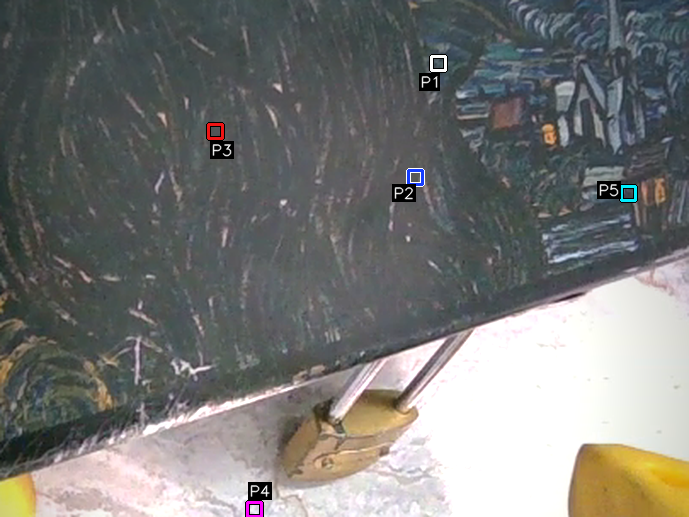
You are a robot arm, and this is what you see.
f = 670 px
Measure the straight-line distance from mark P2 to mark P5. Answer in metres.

0.050

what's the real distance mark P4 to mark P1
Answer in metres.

0.132

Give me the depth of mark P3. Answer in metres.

0.079

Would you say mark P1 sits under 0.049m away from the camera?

No.

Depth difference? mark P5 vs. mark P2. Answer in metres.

0.028

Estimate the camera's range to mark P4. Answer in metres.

0.181

